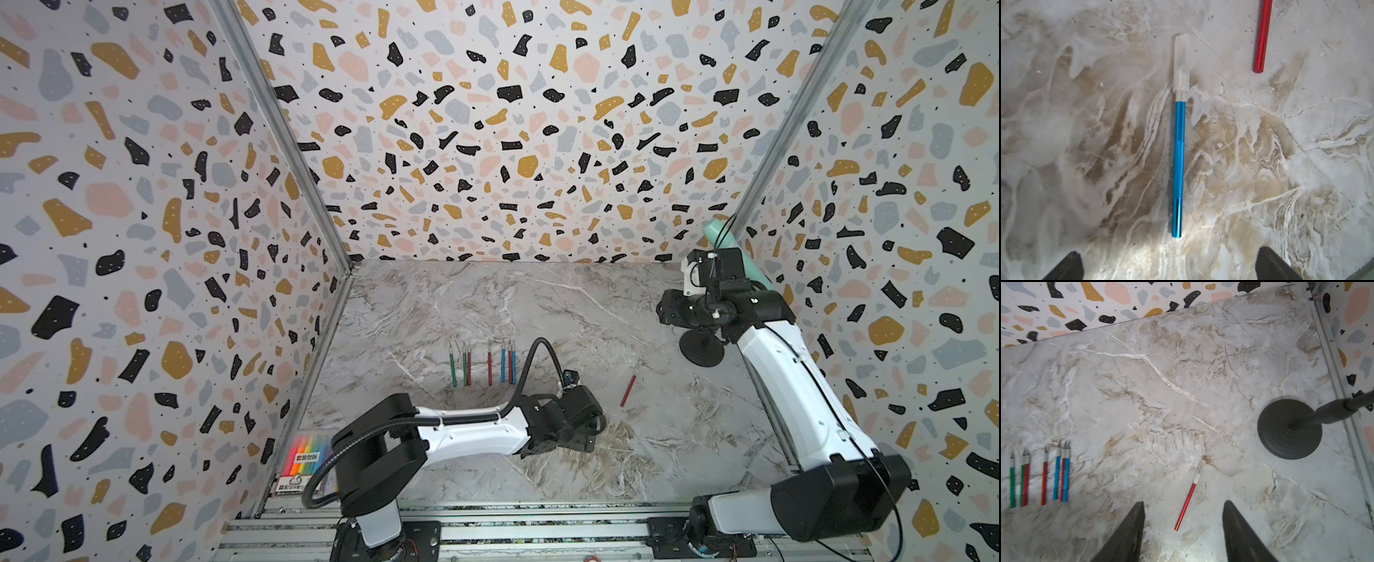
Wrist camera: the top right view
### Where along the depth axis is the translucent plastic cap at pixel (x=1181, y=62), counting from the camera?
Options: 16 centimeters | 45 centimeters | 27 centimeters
16 centimeters

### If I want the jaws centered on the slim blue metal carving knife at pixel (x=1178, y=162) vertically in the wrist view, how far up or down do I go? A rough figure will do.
1 centimeter up

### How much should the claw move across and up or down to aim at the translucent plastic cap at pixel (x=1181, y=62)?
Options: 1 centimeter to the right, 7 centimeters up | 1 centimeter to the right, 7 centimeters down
1 centimeter to the right, 7 centimeters up

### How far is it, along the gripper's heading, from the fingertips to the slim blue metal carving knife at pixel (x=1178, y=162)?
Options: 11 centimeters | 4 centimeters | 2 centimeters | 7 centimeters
7 centimeters

